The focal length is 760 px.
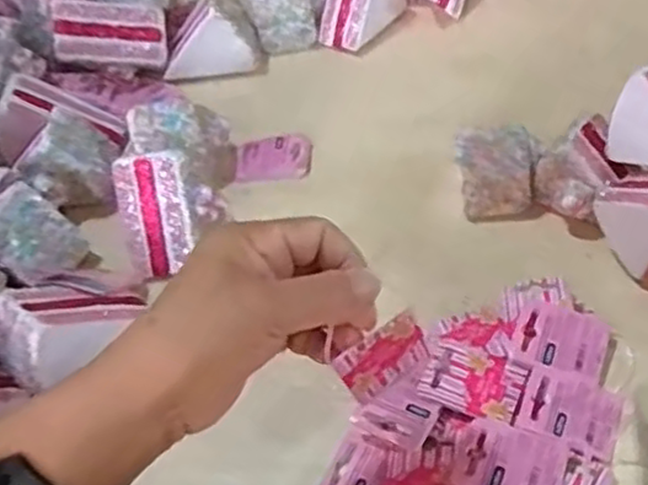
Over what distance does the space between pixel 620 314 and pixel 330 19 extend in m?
0.387

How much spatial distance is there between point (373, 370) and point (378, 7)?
43.9cm

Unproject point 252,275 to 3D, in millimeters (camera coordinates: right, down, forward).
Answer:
(-25, 14, 308)

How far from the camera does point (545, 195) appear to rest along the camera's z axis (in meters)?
0.529

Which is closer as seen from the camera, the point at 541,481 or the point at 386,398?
the point at 541,481

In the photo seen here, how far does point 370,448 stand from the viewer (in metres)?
0.434

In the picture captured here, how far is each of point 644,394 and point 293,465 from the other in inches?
8.46

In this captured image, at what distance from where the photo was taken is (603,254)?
1.675 ft

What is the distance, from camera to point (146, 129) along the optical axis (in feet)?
1.910

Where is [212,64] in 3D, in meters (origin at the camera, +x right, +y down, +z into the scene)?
(-0.085, -0.144, 0.680)

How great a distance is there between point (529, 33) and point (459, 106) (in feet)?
0.414

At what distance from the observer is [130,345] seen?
299mm

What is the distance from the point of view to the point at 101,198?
58.8cm

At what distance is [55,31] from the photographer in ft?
2.101

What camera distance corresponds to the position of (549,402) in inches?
16.63

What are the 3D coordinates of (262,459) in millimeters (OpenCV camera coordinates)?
(-34, 130, 457)

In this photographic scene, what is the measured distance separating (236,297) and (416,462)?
179mm

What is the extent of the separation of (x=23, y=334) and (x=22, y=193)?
0.334ft

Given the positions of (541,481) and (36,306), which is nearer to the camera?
(541,481)

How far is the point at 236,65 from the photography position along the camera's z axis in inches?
27.24
